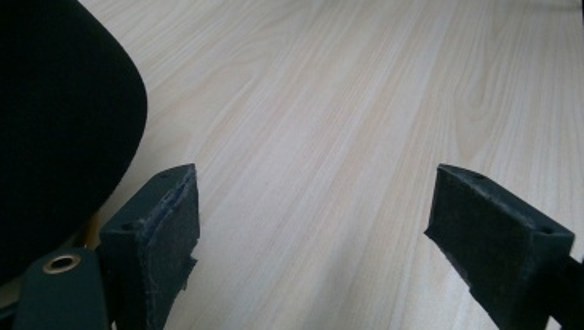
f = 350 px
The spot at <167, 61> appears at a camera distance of 11 in.
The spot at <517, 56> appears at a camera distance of 11 in.
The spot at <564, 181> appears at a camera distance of 8 in.
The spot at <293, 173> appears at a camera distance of 8 in.
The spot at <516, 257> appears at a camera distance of 3 in.
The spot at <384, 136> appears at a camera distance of 9 in.
